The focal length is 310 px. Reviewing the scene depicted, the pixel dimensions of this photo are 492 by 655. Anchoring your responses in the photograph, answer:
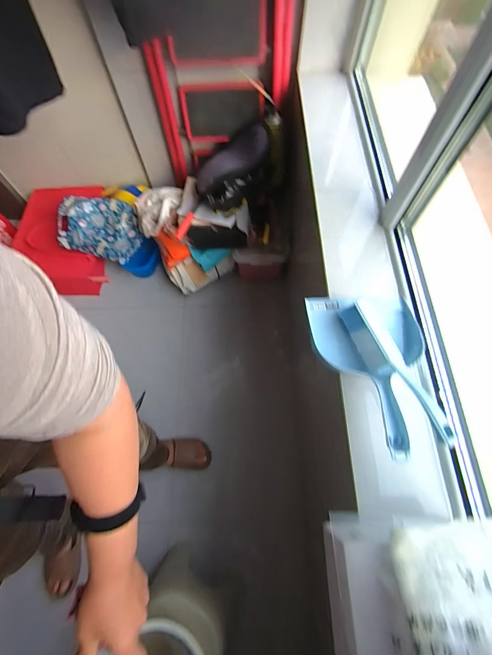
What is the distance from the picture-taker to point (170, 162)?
1.271m

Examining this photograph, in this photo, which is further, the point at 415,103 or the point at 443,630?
the point at 415,103

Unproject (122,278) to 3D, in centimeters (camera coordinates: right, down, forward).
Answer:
(-54.8, -21.8, 136.9)

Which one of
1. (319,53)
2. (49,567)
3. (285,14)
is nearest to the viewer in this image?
(285,14)

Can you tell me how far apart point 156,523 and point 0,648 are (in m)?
0.452

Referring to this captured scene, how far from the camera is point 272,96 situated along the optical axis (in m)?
1.016

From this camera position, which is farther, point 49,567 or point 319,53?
point 319,53

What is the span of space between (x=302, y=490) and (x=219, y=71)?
1.673m

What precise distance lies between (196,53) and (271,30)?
0.226 m

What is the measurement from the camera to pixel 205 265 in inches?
47.99

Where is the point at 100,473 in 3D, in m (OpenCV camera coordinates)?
(-0.141, 0.141, 0.297)

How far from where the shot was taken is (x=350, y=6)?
0.929 m

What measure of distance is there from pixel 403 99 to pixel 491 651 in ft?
4.124

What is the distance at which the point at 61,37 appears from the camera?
0.900 metres

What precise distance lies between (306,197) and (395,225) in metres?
0.494

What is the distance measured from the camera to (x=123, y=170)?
1.326 meters

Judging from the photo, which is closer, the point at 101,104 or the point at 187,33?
the point at 187,33

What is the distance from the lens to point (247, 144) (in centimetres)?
111.4

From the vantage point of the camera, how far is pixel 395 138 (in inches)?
40.41

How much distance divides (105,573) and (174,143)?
4.270ft

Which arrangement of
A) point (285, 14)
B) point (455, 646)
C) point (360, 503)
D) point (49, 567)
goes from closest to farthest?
1. point (455, 646)
2. point (360, 503)
3. point (285, 14)
4. point (49, 567)

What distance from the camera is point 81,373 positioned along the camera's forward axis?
0.220 m

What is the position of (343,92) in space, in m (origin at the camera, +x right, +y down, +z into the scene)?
(0.284, -0.685, 0.897)
